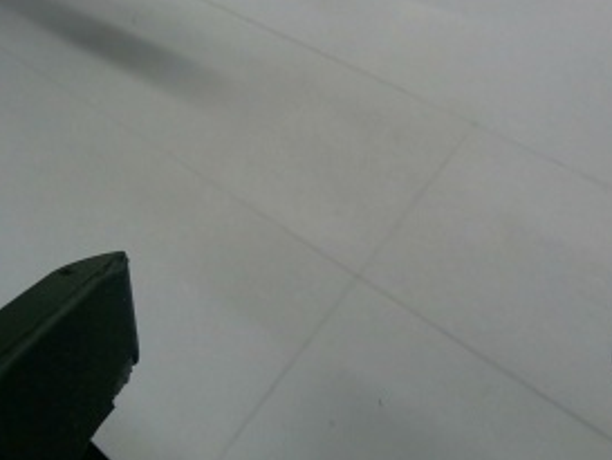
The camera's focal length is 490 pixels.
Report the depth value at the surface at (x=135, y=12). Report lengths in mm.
Approx. 296 mm
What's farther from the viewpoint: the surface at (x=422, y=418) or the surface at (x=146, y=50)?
The surface at (x=146, y=50)
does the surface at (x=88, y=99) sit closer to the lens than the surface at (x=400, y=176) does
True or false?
False
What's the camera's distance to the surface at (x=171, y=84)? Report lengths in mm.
Approx. 264 mm
